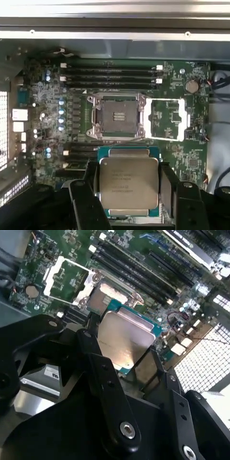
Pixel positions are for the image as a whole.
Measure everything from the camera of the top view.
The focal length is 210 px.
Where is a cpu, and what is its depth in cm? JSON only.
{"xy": [129, 183], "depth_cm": 15.3}
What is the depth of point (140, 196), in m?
0.153
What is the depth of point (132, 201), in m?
0.153
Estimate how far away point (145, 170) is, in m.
0.153
